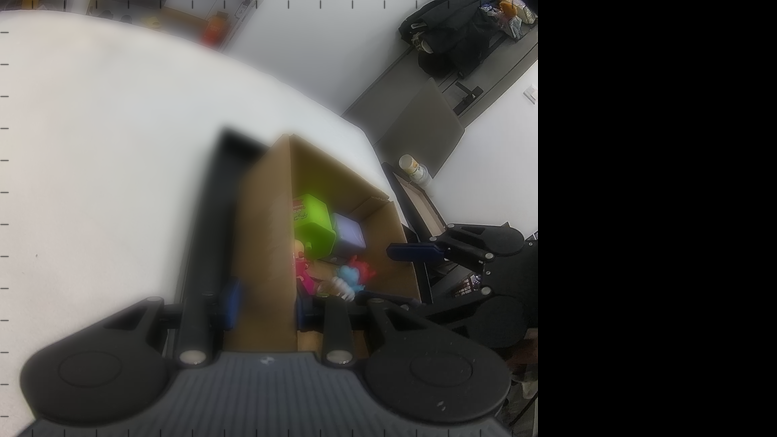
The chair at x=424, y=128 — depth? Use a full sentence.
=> The depth of the chair at x=424, y=128 is 77.3 cm.
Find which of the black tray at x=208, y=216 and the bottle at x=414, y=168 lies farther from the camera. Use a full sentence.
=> As for the black tray at x=208, y=216 and the bottle at x=414, y=168, the farther away is the bottle.
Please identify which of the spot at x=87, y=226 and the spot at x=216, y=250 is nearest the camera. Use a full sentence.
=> Comparing the spot at x=87, y=226 and the spot at x=216, y=250, the smaller distance from the camera belongs to the spot at x=87, y=226.
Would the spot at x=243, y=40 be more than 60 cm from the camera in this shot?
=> yes
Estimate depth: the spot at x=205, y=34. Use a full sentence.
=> The camera sees the spot at x=205, y=34 at a depth of 156.4 cm.
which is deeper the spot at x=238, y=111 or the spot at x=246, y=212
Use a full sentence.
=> As for the spot at x=238, y=111 and the spot at x=246, y=212, the farther away is the spot at x=238, y=111.
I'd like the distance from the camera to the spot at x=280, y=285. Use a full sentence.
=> The camera is separated from the spot at x=280, y=285 by 13.5 cm.
